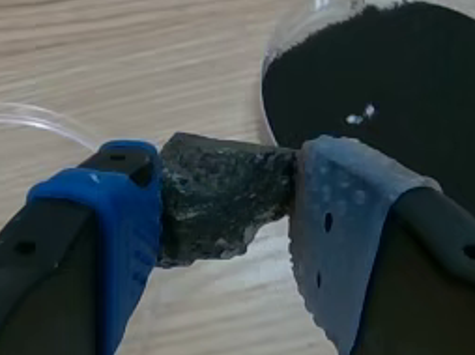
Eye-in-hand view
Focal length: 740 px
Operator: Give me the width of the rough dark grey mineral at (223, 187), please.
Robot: To fit around the rough dark grey mineral at (223, 187), the fingers should spread 2.6 cm.
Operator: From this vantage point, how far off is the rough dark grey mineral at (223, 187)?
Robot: The rough dark grey mineral at (223, 187) has a depth from the camera of 14.6 cm.
